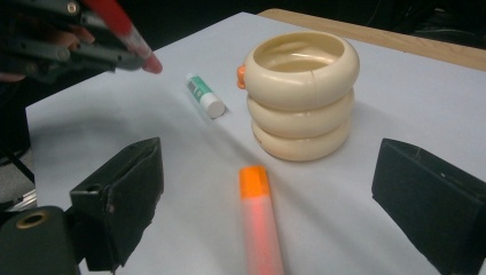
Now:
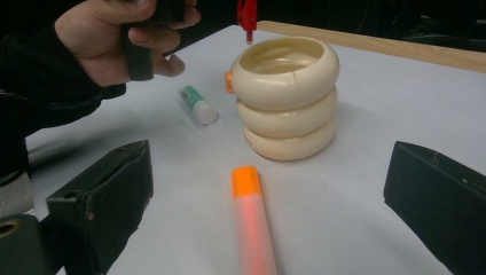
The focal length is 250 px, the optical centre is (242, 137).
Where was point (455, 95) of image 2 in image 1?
[476, 99]
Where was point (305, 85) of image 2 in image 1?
[323, 86]
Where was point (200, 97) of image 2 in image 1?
[207, 90]
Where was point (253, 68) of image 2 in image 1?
[267, 62]
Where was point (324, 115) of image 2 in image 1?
[340, 117]
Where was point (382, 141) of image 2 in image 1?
hidden
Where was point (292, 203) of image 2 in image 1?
[302, 206]
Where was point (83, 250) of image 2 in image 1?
on the gripper
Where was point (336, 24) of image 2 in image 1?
[347, 15]
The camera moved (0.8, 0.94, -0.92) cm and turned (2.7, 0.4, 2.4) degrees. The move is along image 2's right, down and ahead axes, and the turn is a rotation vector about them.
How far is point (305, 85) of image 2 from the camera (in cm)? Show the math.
Match in image 1: (323, 86)
Lens distortion: small
With the camera's turn undone = (323, 86) rotated by (-2.7, -0.4, -2.4) degrees = (318, 95)
Disparity in x = 318 - 305 = 13 px
Pixels from centre = 318 - 242 = 76 px
Depth = (focal length * move right - pixels from centre * move ahead) / disparity = (250 * 0.8 - 76 * (-0.92)) / 13 = (200 - (-69.92)) / 13 = 269.92 / 13 = 20.8 cm
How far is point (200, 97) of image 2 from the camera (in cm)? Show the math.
Match in image 1: (207, 90)
Lens distortion: small
With the camera's turn undone = (207, 90) rotated by (-2.7, -0.4, -2.4) degrees = (204, 104)
Disparity in y = 104 - 97 = 7 px, too small to triangulate
Depth ≈ 35.0 cm
